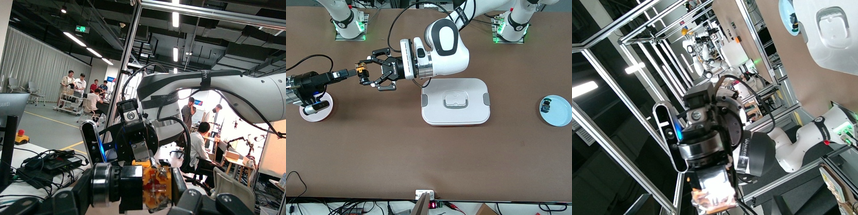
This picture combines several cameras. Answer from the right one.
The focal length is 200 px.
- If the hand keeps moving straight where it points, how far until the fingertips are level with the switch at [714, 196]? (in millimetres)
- 93 millimetres or so.
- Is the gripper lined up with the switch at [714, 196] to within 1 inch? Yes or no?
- no
